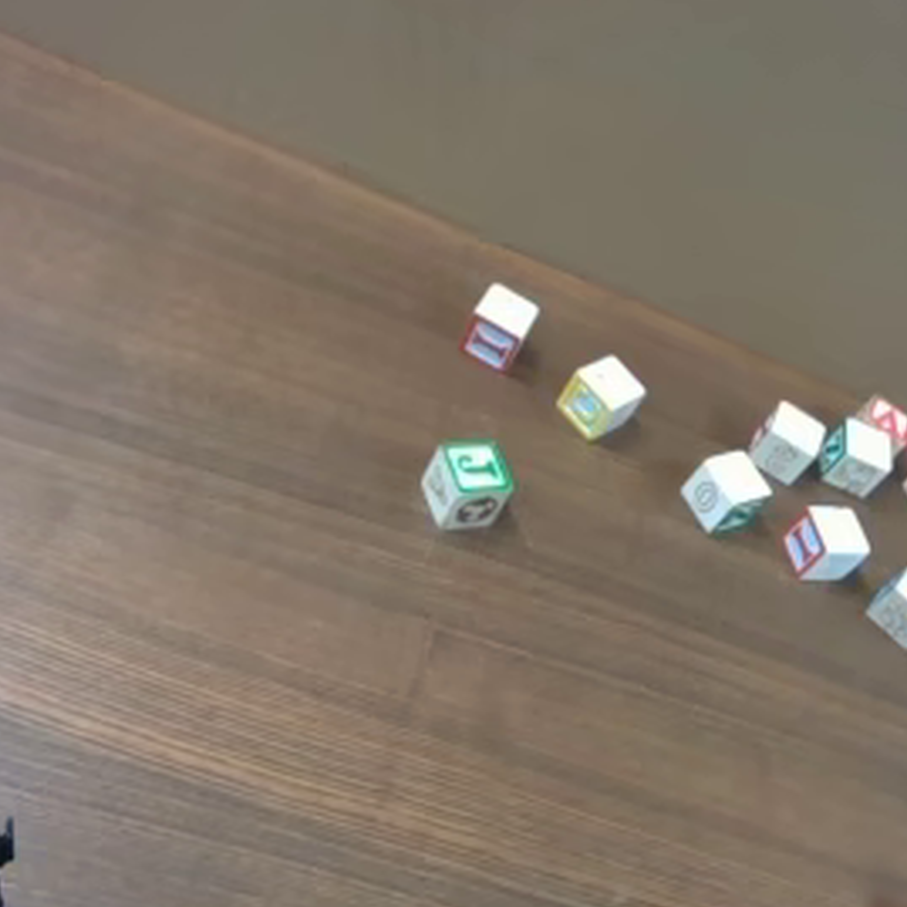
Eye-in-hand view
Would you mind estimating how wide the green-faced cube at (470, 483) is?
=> 4.4 centimetres.
